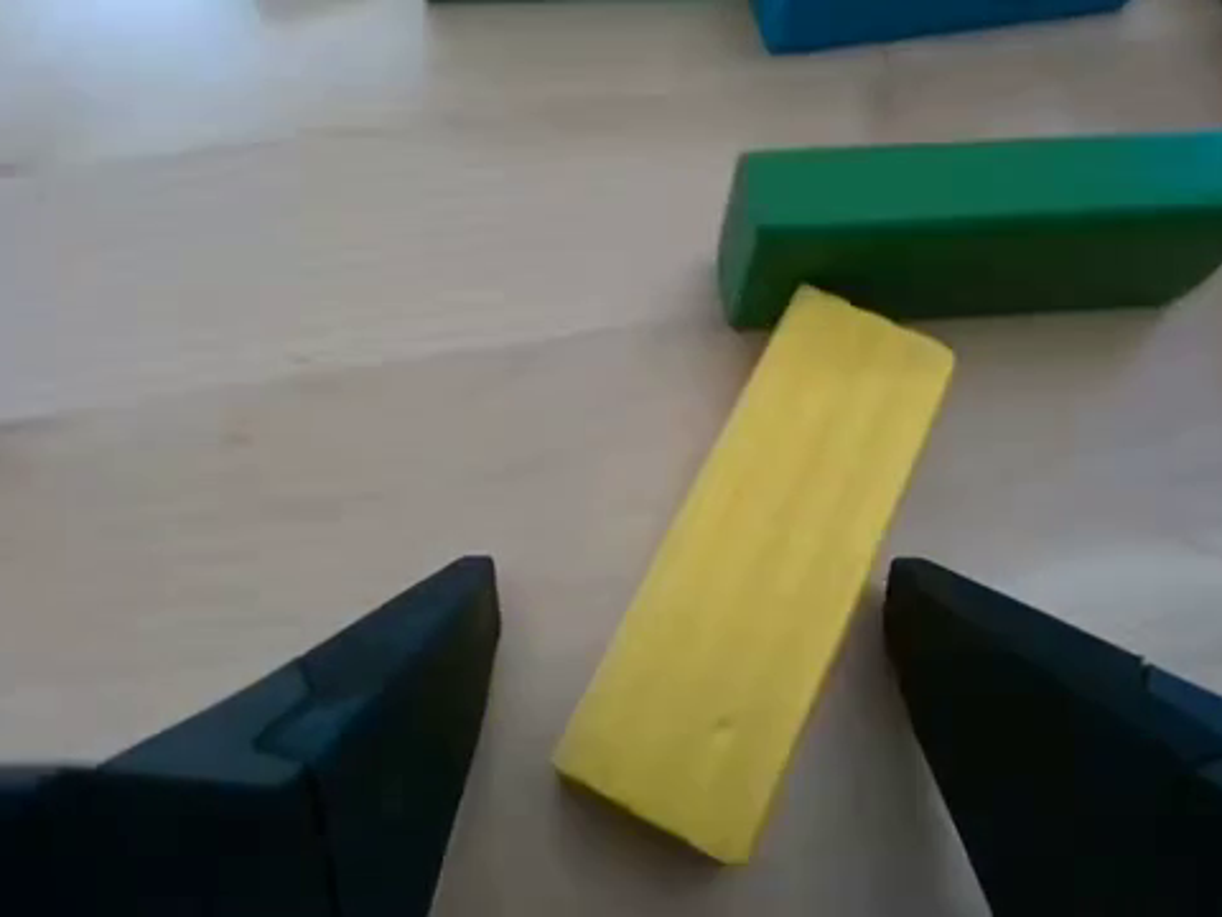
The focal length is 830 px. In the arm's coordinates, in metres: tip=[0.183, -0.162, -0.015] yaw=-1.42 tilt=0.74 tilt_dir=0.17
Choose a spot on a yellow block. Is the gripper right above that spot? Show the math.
Yellow block: at (762, 604)
Going straight down, the gripper lands at: (702, 593)
Offset right in the image ≈ 0.007 m
Offset up in the image ≈ -0.003 m
Image right, in the arm's axes = (cos(yaw), sin(yaw)) = (cos(-1.42), sin(-1.42)) = (0.150, -0.989)
Image up, in the arm's axes = (-sin(yaw), cos(yaw)) = (0.989, 0.150)
Move = offset right * image right + offset up * image up = 0.007 * (0.150, -0.989) + (-0.003) * (0.989, 0.150) = (-0.002, -0.007) m
Goal = tip + move = (0.183, -0.162) + (-0.002, -0.007) = (0.181, -0.169) m
Length of the move = sqrt((-0.002)^2 + (-0.007)^2) = 0.007 m
Lined up (within 0.02 m)? 0.007 < 0.02, so yes
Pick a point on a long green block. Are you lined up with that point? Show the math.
Long green block: at (999, 227)
Going straight down, the gripper lands at: (702, 593)
Offset right in the image ≈ 0.042 m
Offset up in the image ≈ 0.048 m
Image right, in the arm's axes = (cos(yaw), sin(yaw)) = (cos(-1.42), sin(-1.42)) = (0.150, -0.989)
Image up, in the arm's axes = (-sin(yaw), cos(yaw)) = (0.989, 0.150)
Move = offset right * image right + offset up * image up = 0.042 * (0.150, -0.989) + 0.048 * (0.989, 0.150) = (0.054, -0.034) m
Goal = tip + move = (0.183, -0.162) + (0.054, -0.034) = (0.237, -0.196) m
Length of the move = sqrt(0.054^2 + (-0.034)^2) = 0.064 m
Lined up (within 0.02 m)? 0.064 >= 0.02, so no
